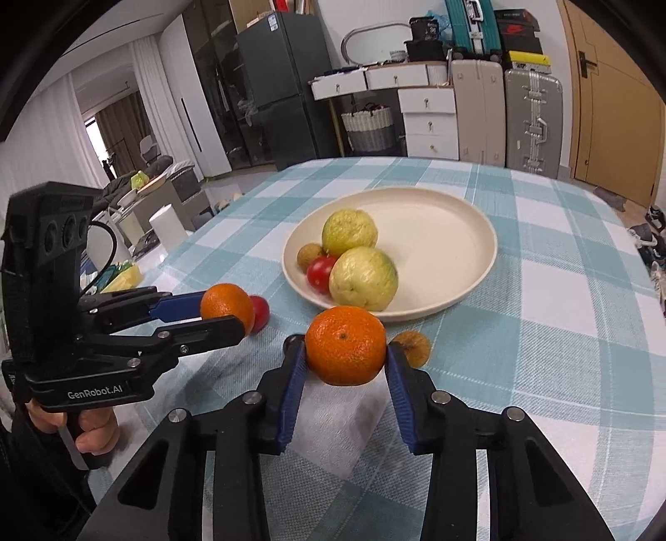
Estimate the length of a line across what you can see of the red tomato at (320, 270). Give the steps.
Physical span ~ 2.9 cm
Endpoints: (316, 290), (324, 255)
Span in pixels = sqrt((324 - 316)**2 + (290 - 255)**2) = 36 px
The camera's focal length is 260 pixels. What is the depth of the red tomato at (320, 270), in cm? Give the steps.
Distance from the camera = focal length * physical span / span in pixels = 260 * 2.9 / 36 = 20.9 cm
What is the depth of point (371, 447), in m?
0.130
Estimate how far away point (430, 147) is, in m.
1.481
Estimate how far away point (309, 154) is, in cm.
188.3
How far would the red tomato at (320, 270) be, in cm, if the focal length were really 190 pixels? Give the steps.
Distance from the camera = focal length * physical span / span in pixels = 190 * 2.9 / 36 = 15.3 cm
